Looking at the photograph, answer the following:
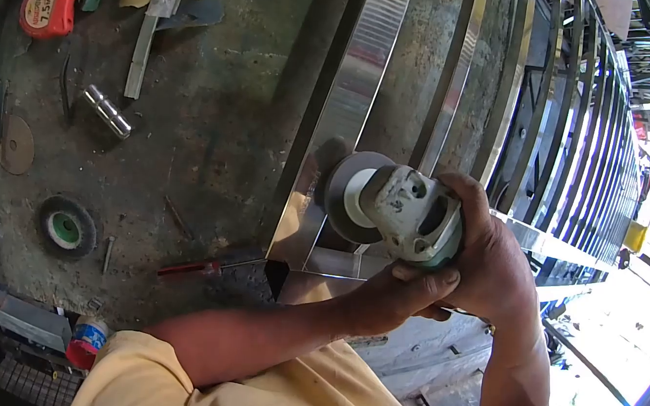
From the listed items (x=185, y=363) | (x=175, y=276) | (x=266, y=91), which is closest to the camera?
(x=185, y=363)

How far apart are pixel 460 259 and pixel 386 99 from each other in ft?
0.807

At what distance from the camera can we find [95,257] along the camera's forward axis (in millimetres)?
333

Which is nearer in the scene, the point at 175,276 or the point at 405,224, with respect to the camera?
the point at 405,224

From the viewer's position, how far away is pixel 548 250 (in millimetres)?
1066

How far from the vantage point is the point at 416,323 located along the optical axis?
75.70 inches

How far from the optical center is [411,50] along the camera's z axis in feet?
1.236

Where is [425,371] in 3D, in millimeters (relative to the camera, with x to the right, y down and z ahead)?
(926, 1517, 2285)

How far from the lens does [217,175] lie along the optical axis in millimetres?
358

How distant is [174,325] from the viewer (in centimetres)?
25.9

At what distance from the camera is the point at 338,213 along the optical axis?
30.3 centimetres

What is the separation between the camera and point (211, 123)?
331 millimetres

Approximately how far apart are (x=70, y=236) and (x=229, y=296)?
0.255 m

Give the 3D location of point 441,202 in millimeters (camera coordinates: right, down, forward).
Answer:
(101, 1, 248)

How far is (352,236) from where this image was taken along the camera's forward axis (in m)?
0.310

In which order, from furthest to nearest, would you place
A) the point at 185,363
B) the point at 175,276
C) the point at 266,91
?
the point at 175,276 > the point at 266,91 > the point at 185,363

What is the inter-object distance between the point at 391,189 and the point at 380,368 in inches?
81.62

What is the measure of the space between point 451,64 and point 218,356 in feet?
1.412

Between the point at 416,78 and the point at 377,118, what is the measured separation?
0.286 ft

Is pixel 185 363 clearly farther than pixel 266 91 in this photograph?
No

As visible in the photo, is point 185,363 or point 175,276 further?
point 175,276

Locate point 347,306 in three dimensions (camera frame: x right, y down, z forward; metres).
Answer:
(0.023, 0.100, 0.279)

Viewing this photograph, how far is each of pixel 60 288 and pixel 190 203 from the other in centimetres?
28.4
